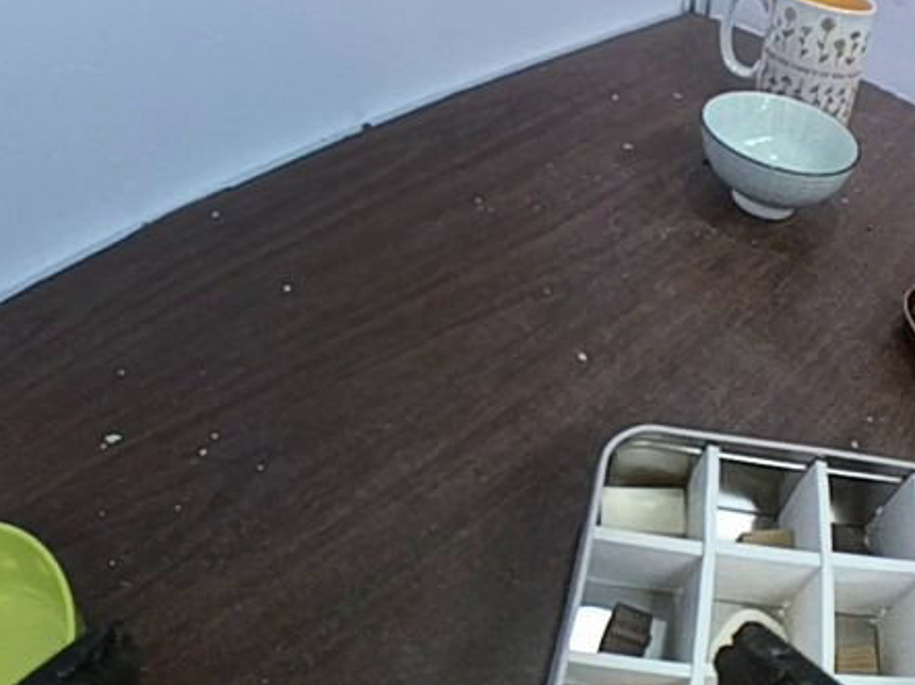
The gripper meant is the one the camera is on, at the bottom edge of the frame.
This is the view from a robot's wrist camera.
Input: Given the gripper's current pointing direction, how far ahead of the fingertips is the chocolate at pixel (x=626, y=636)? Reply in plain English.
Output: The chocolate at pixel (x=626, y=636): 94 millimetres.
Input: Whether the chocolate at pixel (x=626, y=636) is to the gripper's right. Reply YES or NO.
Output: YES
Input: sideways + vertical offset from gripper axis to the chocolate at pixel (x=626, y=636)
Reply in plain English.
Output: Go 71 millimetres to the right and 112 millimetres down.
